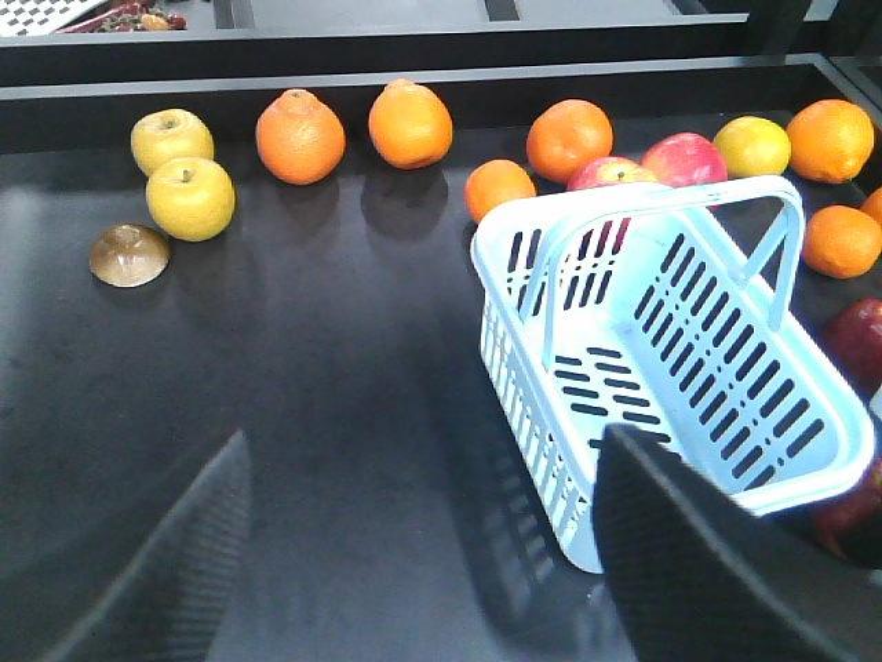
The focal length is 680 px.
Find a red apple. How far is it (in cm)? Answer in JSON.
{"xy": [684, 159], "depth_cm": 68.6}
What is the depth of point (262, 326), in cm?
61.6
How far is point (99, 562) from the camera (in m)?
0.078
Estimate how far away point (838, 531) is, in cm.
48.2
